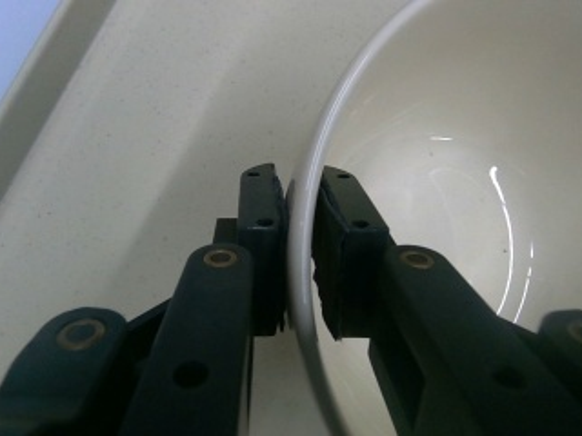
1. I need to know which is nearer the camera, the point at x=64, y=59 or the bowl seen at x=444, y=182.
The point at x=64, y=59
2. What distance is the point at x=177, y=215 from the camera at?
About 5.0 in
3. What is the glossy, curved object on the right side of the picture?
It is a white bowl.
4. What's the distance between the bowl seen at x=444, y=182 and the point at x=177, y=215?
About 3.5 in
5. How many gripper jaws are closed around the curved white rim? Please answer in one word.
Two
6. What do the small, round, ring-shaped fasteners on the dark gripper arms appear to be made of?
Brass-coloured metal
